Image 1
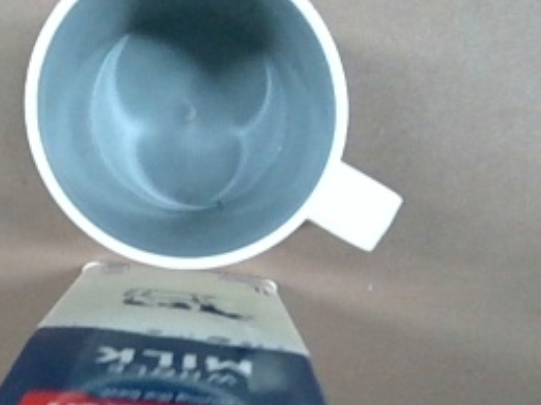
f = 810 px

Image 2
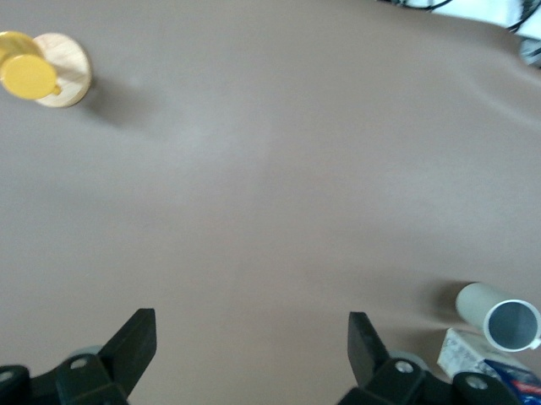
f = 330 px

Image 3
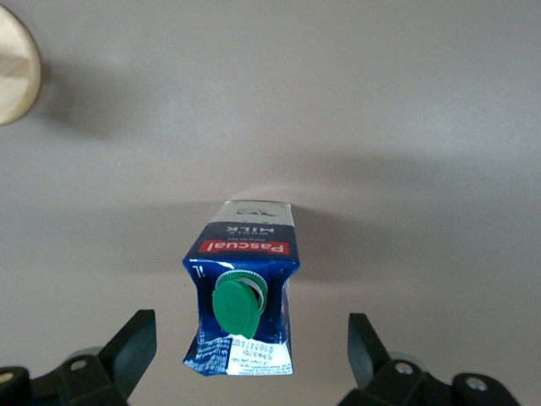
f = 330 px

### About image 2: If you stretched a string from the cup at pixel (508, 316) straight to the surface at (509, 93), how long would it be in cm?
38.1 centimetres

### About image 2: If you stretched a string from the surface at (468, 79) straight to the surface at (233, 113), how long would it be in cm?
41.4 centimetres

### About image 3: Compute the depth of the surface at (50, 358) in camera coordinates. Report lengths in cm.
41.8 centimetres

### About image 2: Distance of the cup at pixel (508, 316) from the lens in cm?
54.6 centimetres

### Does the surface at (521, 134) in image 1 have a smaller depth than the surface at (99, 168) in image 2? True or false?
true

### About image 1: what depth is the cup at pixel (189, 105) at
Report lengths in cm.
30.1 centimetres

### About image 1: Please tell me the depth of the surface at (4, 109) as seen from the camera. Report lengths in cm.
29.7 centimetres

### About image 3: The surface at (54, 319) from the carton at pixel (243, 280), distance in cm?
35.2 centimetres

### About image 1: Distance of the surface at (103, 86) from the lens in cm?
29.4 centimetres

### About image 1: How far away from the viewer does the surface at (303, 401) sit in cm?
16.8 centimetres

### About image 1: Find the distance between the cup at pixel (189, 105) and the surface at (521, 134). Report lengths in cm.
12.2 centimetres

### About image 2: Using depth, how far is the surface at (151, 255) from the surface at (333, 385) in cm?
42.6 centimetres

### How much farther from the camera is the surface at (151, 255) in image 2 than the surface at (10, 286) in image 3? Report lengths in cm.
22.2 centimetres

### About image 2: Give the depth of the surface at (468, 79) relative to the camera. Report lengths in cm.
56.4 centimetres

